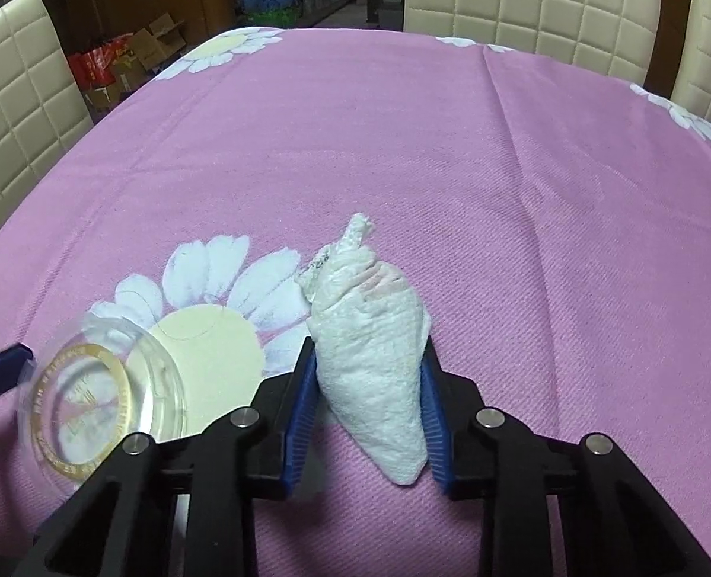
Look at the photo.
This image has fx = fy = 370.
[request] Pixel 339,150 is how far from the camera?
[reply] 8.0 inches
[request] Does the camera see pixel 496,461 from a shorter distance than pixel 628,70? Reply YES or NO.
[reply] YES
[request] distance pixel 339,150 and pixel 207,135
[reply] 3.9 inches
